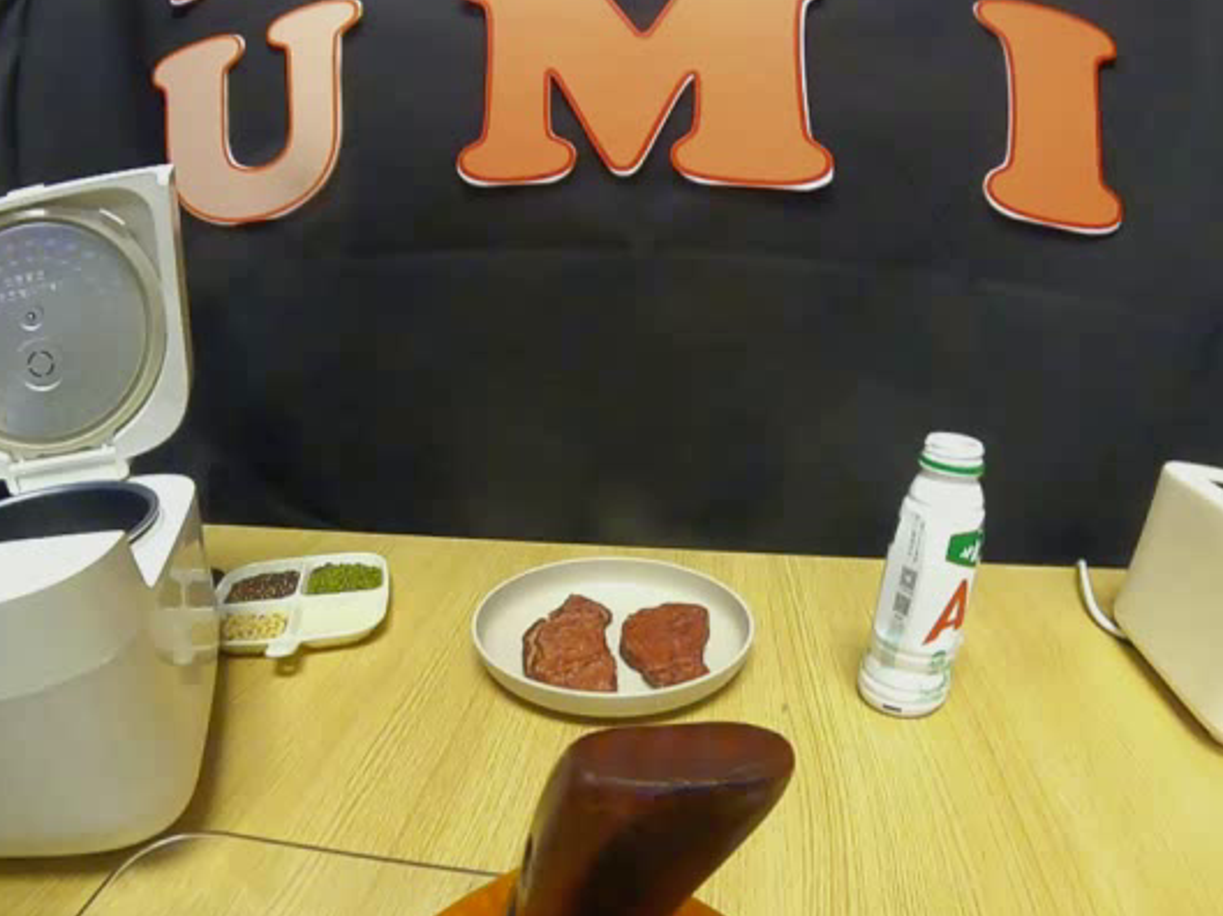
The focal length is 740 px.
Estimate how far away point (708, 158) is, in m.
0.591
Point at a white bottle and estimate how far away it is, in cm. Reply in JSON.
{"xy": [937, 544], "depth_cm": 39.7}
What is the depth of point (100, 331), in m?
0.414
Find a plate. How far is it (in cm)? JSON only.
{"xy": [618, 579], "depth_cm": 62.0}
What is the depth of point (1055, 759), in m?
0.374
